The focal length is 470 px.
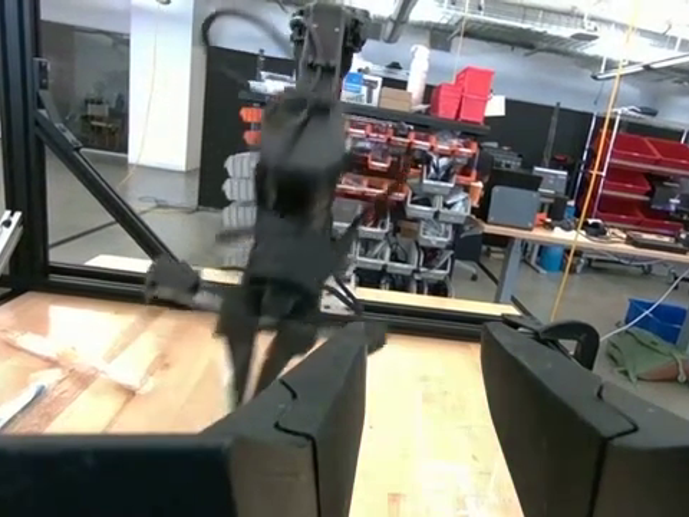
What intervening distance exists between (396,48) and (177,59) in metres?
2.21

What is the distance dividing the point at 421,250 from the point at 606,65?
3.85m

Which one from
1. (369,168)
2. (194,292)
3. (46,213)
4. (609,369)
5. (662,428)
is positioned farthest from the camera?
(609,369)

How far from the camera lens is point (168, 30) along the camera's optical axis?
4674 millimetres

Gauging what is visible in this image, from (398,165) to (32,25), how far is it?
1778mm

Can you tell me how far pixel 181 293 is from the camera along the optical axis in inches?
13.70

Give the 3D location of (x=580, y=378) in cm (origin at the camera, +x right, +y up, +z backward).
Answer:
(3.8, -1.9, -7.2)

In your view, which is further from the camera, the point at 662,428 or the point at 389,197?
the point at 389,197

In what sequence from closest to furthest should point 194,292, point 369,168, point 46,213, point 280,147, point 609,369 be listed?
1. point 280,147
2. point 194,292
3. point 46,213
4. point 369,168
5. point 609,369

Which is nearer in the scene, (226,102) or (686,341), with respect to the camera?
(686,341)

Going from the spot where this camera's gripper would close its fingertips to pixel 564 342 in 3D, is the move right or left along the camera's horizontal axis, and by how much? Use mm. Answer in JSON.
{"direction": "right", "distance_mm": 312}

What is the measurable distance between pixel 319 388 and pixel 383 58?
5.06m

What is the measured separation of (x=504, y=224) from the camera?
2.19 meters

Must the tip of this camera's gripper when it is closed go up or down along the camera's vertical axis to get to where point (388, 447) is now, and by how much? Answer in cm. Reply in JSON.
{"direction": "down", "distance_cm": 15.4}

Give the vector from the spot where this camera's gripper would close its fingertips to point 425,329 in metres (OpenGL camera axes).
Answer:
(0.100, -0.084, -0.555)

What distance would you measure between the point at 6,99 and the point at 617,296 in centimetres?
416.9

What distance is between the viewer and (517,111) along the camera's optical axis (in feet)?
15.13

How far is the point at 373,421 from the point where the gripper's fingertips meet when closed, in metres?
0.37

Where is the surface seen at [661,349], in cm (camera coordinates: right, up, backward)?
(182.1, -52.5, -249.9)

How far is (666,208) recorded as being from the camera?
154.50 inches

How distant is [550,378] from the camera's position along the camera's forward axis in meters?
0.07

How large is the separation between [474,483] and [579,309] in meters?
3.33

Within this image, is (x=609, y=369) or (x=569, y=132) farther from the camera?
(x=569, y=132)

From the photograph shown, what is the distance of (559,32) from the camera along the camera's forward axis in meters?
4.39

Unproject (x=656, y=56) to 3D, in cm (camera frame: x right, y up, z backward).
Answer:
(320.5, 207.2, -446.3)

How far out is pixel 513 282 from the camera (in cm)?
255.3

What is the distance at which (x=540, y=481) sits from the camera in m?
0.07
